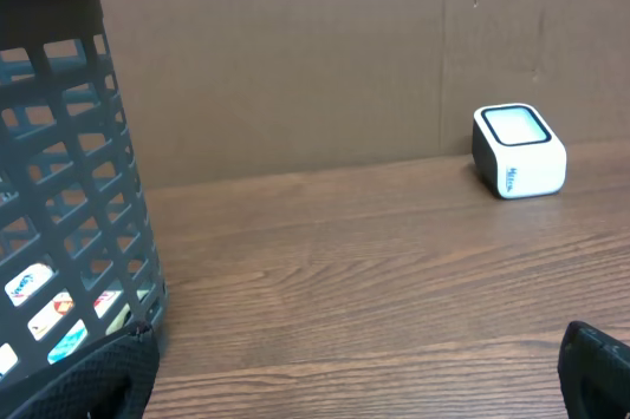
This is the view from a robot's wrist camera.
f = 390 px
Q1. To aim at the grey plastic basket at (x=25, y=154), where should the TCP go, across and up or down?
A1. Approximately 15.4 cm left and 1.6 cm up.

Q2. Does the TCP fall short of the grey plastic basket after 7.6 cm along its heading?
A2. yep

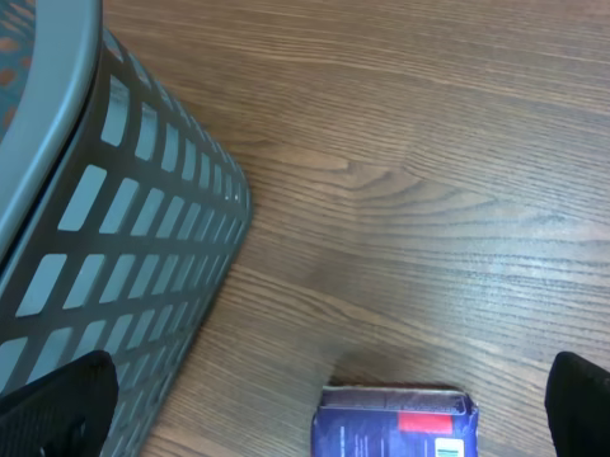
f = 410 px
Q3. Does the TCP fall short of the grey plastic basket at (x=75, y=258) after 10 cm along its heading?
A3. nope

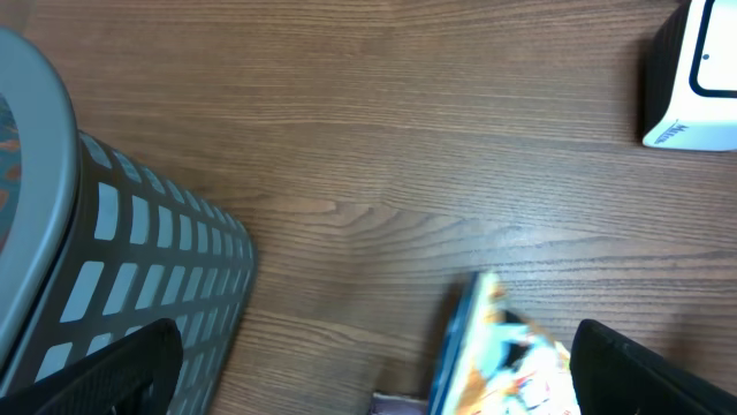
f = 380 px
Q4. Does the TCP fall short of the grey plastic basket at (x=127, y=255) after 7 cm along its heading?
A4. yep

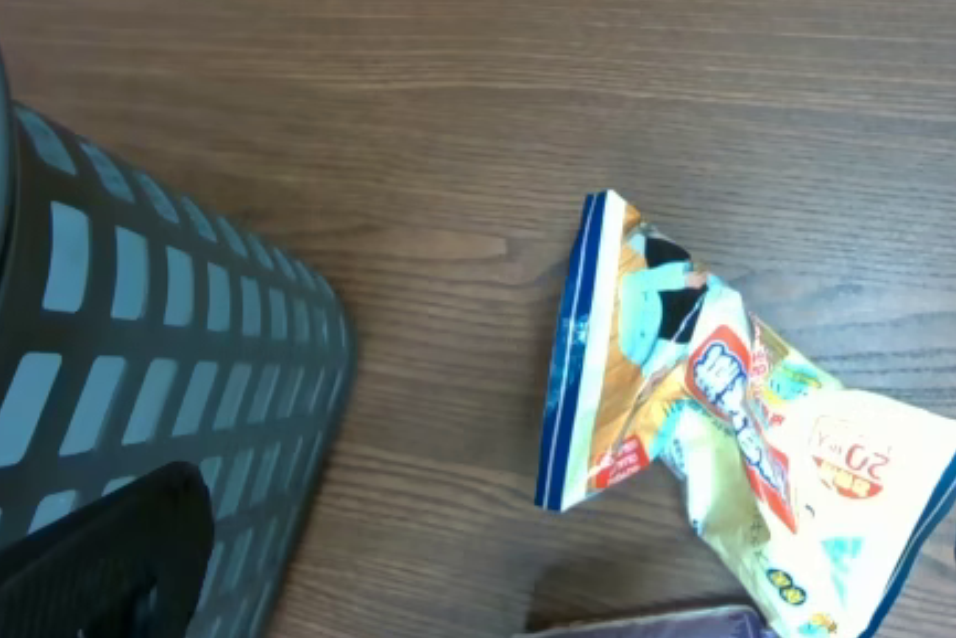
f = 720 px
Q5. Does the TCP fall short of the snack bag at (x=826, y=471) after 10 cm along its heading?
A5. yep

